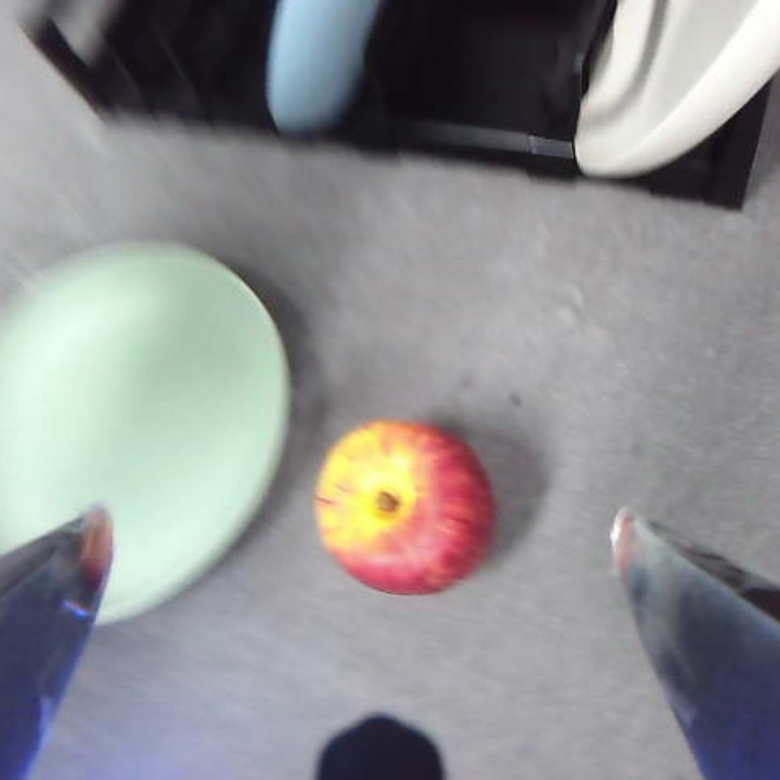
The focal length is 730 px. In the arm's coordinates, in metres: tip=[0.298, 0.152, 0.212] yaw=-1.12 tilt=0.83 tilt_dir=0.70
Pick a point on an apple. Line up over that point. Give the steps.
Apple: pixel (405, 496)
Going straight down, the gripper lands at: (486, 639)
Error right in the image: about -0.020 m
Error up in the image: about 0.045 m
Image right, in the arm's axes = (cos(yaw), sin(yaw)) = (cos(-1.12), sin(-1.12)) = (0.436, -0.900)
Image up, in the arm's axes = (-sin(yaw), cos(yaw)) = (0.900, 0.436)
Move = error right * image right + error up * image up = -0.020 * (0.436, -0.900) + 0.045 * (0.900, 0.436) = (0.032, 0.038) m
New position = tip + move = (0.298, 0.152) + (0.032, 0.038) = (0.330, 0.190) m
Distance to move = sqrt(0.032^2 + 0.038^2) = 0.050 m
Already lined up (within 0.02 m)? 0.050 >= 0.02, so no
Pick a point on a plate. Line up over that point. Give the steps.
Plate: pixel (125, 385)
Going straight down, the gripper lands at: (486, 639)
Error right in the image: about -0.187 m
Error up in the image: about 0.134 m
Image right, in the arm's axes = (cos(yaw), sin(yaw)) = (cos(-1.12), sin(-1.12)) = (0.436, -0.900)
Image up, in the arm's axes = (-sin(yaw), cos(yaw)) = (0.900, 0.436)
Move = error right * image right + error up * image up = -0.187 * (0.436, -0.900) + 0.134 * (0.900, 0.436) = (0.039, 0.227) m
New position = tip + move = (0.298, 0.152) + (0.039, 0.227) = (0.337, 0.379) m
Distance to move = sqrt(0.039^2 + 0.227^2) = 0.230 m
Already lined up (within 0.02 m)? 0.230 >= 0.02, so no
